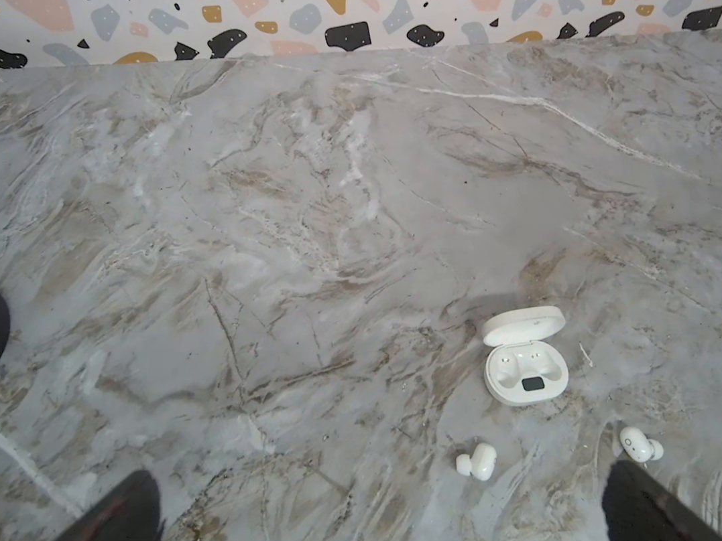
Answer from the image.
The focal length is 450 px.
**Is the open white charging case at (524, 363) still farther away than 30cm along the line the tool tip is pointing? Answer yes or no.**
no

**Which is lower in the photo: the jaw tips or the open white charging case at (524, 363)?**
the jaw tips

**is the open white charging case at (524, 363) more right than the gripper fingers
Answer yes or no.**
yes

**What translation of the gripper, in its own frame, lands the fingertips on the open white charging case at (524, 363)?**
right by 10.8cm, down by 13.2cm and forward by 19.1cm

